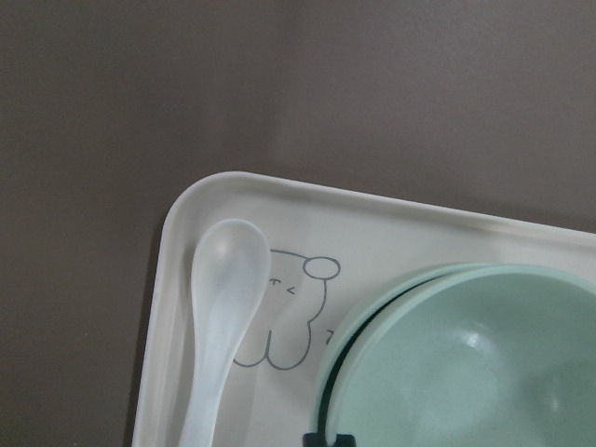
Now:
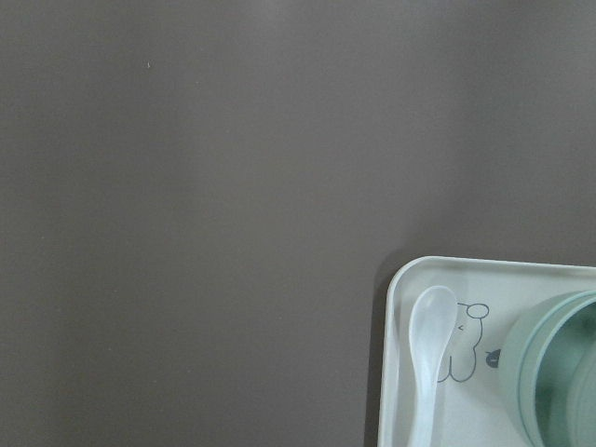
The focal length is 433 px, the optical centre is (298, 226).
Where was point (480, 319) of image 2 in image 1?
[323, 281]
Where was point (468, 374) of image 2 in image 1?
[296, 360]
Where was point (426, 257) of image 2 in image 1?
[235, 173]
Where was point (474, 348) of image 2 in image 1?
[309, 323]
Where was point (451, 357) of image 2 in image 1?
[271, 332]
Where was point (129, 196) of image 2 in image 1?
out of view
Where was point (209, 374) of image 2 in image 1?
out of view
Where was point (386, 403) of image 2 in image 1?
[149, 390]
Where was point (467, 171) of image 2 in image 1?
[334, 42]
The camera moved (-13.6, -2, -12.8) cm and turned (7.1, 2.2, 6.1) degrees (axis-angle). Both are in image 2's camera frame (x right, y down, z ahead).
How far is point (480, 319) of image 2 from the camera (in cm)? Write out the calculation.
In image 1: (323, 281)
Lens distortion: small
With the camera's turn undone = (323, 281) rotated by (-7.1, -2.2, -6.1) degrees = (315, 334)
Parallax in x = 315 − 480 = -165 px
Pixels from centre = 315 − 298 = 17 px
Depth = (focal length × move right − pixels from centre × move ahead) ÷ parallax = (433 × (-13.6) − 17 × (-12.8)) ÷ (-165) = (-5888.8 − (-217.6)) ÷ (-165) = -5671.2 ÷ (-165) = 34.4 cm
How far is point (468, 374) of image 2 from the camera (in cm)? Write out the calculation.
In image 1: (296, 360)
Lens distortion: small
With the camera's turn undone = (296, 360) rotated by (-7.1, -2.2, -6.1) degrees = (297, 422)
Parallax in x = 297 − 468 = -171 px
Pixels from centre = 297 − 298 = -1 px
Depth = (focal length × move right − pixels from centre × move ahead) ÷ parallax = (433 × (-13.6) − (-1) × (-12.8)) ÷ (-171) = (-5888.8 − 12.8) ÷ (-171) = -5901.6 ÷ (-171) = 34.5 cm
